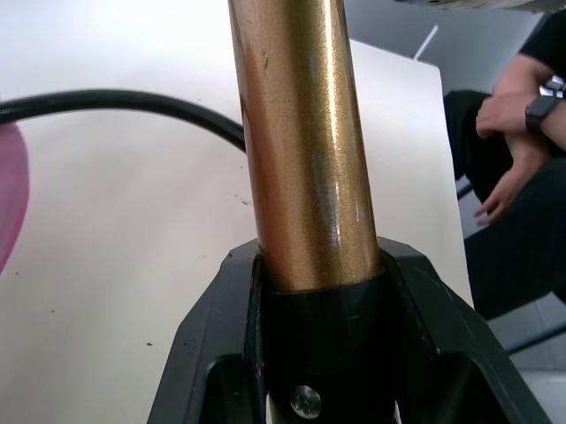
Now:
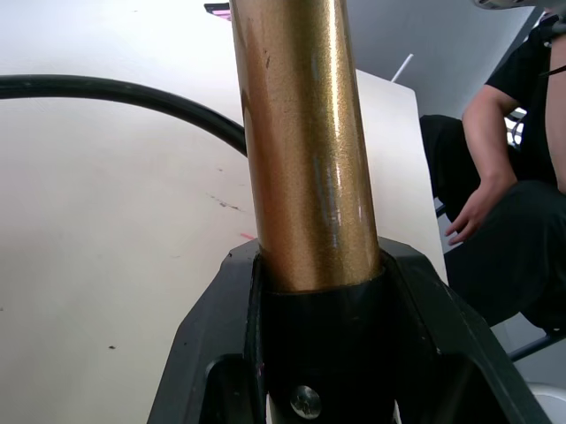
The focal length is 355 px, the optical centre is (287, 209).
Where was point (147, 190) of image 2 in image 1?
[173, 192]
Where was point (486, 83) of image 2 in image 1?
[520, 52]
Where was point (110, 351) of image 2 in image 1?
[148, 347]
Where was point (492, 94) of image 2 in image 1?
[526, 63]
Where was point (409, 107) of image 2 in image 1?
[432, 85]
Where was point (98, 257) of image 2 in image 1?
[133, 260]
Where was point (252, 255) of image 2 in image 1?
on the gripper
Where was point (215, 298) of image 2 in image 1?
on the gripper
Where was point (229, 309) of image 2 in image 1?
on the gripper
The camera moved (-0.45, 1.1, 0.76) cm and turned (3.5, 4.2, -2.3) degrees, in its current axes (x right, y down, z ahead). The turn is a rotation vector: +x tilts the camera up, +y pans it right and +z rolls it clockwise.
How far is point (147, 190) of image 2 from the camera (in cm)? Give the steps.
In image 1: (173, 192)
Lens distortion: small
Without the rotation = (173, 192) rotated by (-3.5, -4.2, 2.3) degrees = (144, 208)
Parallax in y = 208 - 190 = 18 px
Pixels from centre = 208 - 209 = -1 px
Depth = (focal length * move down - pixels from centre * move ahead) / parallax = (355 * 1.1 - (-1) * 0.76) / 18 = (390.5 - (-0.76)) / 18 = 391.26 / 18 = 21.7 cm
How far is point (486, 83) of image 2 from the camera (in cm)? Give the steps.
In image 1: (520, 52)
Lens distortion: small
Without the rotation = (520, 52) rotated by (-3.5, -4.2, 2.3) degrees = (485, 92)
Parallax in y = 92 - 83 = 9 px, too small to triangulate
Depth: about 85.6 cm
